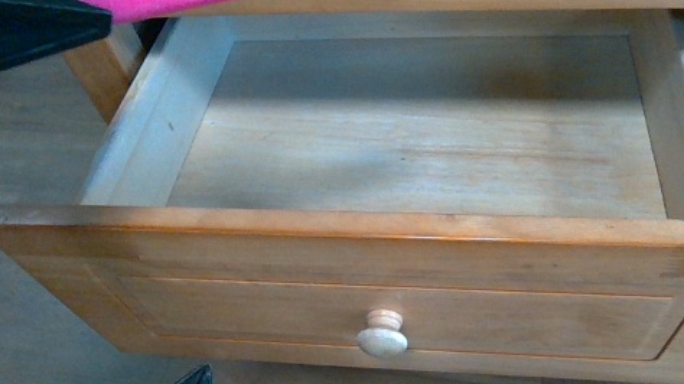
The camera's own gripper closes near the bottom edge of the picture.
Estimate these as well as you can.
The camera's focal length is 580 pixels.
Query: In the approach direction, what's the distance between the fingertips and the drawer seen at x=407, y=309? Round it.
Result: 16 cm
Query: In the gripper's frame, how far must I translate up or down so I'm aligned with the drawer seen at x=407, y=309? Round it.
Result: down by 10 cm
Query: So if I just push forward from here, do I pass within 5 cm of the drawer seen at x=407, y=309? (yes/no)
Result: no
